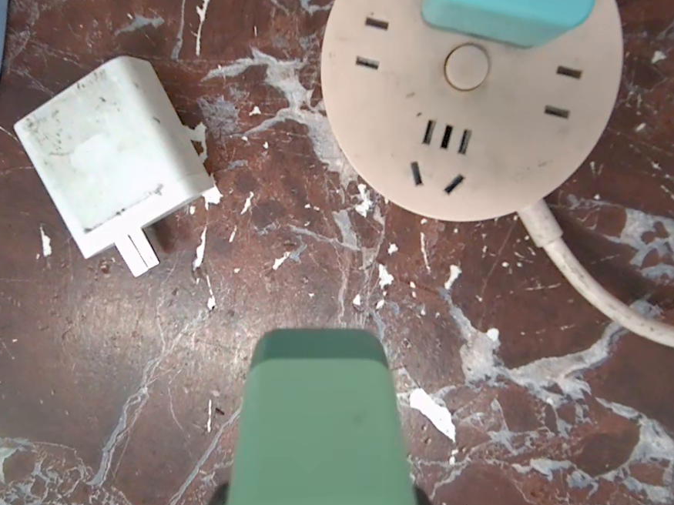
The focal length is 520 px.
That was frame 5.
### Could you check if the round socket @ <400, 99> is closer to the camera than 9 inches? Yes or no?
yes

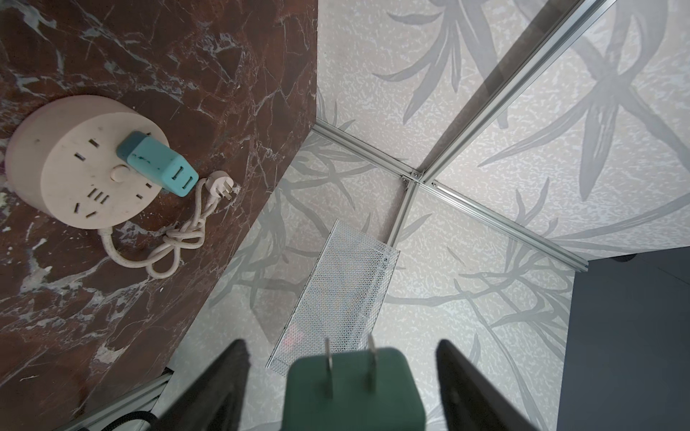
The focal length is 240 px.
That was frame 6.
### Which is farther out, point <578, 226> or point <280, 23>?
point <578, 226>

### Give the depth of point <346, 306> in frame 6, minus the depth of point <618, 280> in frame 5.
14.2 inches

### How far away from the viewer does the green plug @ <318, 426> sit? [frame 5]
3.2 inches

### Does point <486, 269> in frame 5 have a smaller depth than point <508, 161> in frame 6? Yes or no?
yes

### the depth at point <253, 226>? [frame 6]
27.1 inches

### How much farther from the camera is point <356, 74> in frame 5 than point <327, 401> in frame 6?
4.4 inches

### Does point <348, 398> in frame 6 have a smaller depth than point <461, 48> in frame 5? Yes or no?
yes

